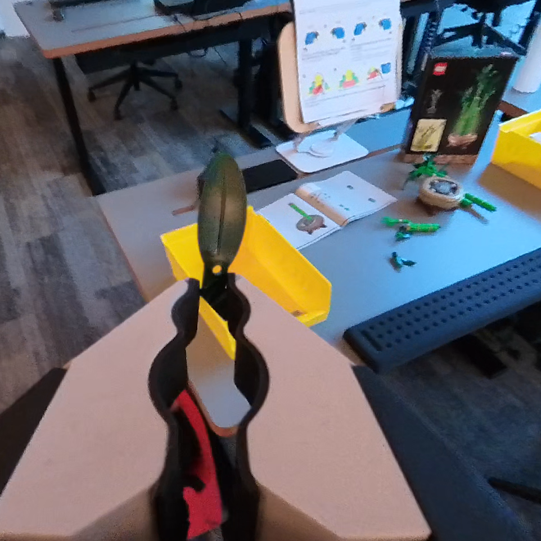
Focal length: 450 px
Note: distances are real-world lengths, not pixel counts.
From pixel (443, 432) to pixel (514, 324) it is 0.46 m.
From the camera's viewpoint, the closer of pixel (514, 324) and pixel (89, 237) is pixel (514, 324).
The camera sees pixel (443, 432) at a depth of 1.50 m.
